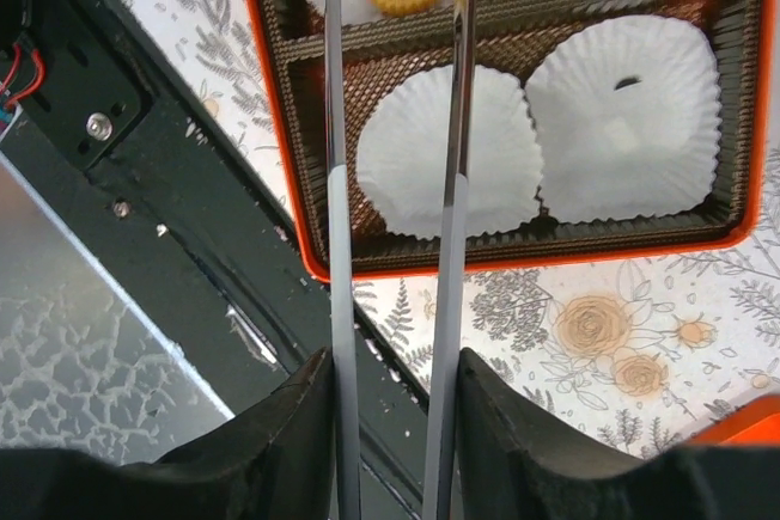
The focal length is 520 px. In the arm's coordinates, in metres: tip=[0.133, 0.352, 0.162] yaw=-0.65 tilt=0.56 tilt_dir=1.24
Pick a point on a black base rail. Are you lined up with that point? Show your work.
Black base rail: pixel (187, 238)
Spot straight below the gripper: (442, 257)
Offset right in the picture ≈ -0.168 m
Offset up in the picture ≈ -0.009 m (as if seen from straight overhead; perspective puts the point's pixel above the landing spot)
Picture right, in the arm's axes = (cos(yaw), sin(yaw)) = (cos(-0.65), sin(-0.65)) = (0.796, -0.605)
Picture up, in the arm's axes = (-sin(yaw), cos(yaw)) = (0.605, 0.796)
Move = offset right × picture right + offset up × picture up = -0.168 × (0.796, -0.605) + (-0.009) × (0.605, 0.796) = (-0.139, 0.094) m
Target = tip + move = (0.133, 0.352) + (-0.139, 0.094) = (-0.006, 0.446) m
Distance to move = √((-0.139)² + 0.094²) = 0.168 m
Lined up (within 0.02 m)? 0.168 ≥ 0.02, so no
